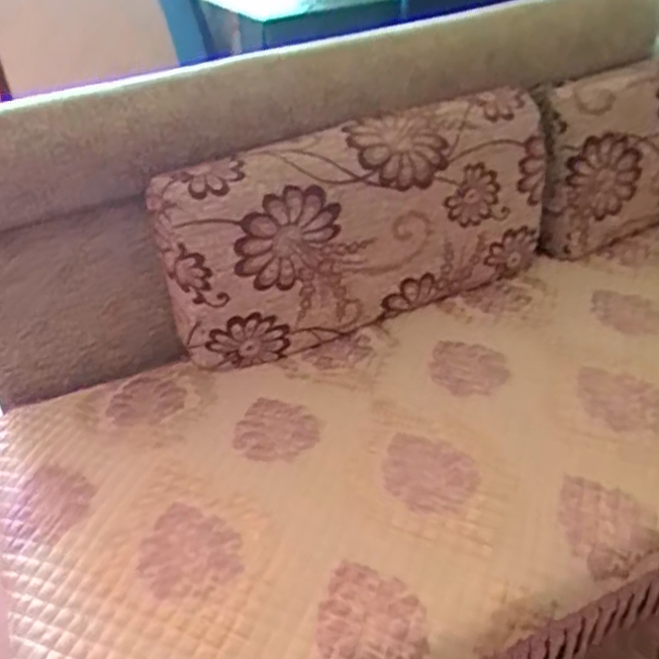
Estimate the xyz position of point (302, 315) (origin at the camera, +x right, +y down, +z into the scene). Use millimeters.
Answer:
(-47, -25, 1214)

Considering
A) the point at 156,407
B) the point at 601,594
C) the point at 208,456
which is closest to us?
the point at 601,594

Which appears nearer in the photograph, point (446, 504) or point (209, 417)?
point (446, 504)

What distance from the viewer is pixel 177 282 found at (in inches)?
44.03

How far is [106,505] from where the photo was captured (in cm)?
98.5

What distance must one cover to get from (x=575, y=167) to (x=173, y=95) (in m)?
0.696

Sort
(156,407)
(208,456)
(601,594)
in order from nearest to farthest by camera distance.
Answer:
(601,594) < (208,456) < (156,407)

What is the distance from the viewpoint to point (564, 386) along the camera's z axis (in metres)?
1.077

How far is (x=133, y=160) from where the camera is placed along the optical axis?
1069 millimetres

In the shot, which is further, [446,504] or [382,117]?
[382,117]

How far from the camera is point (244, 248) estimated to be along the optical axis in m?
1.101

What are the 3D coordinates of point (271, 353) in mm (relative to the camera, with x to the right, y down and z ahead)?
(-100, 42, 1215)

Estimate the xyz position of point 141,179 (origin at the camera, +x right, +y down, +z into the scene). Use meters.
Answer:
(-0.287, -0.229, 1.076)

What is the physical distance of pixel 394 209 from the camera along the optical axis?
1141 millimetres

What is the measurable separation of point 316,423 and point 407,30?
26.26 inches

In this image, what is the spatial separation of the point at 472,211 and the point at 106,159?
618 mm

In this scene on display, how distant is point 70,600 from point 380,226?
0.707 metres

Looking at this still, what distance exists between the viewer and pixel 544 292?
1.289m

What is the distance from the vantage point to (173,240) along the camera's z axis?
1.072 m

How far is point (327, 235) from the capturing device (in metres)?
1.146

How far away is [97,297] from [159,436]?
0.296 m

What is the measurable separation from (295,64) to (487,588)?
844 millimetres

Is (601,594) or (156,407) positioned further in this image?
(156,407)
